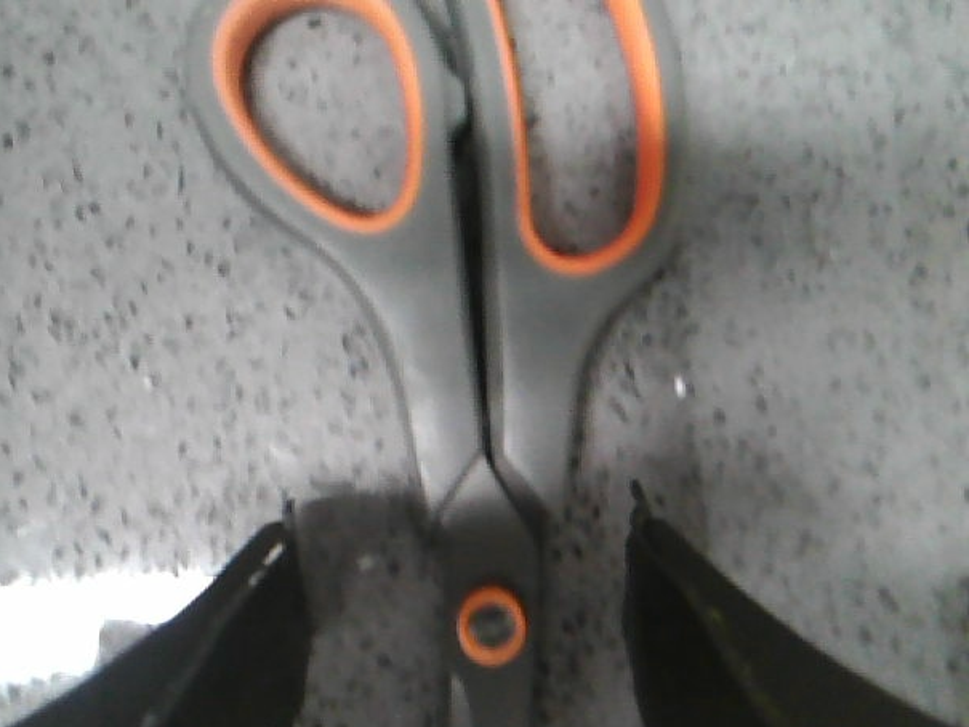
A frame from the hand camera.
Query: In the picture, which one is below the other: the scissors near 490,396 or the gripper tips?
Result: the gripper tips
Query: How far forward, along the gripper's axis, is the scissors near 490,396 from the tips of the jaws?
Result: 17mm
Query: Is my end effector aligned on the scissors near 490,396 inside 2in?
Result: yep
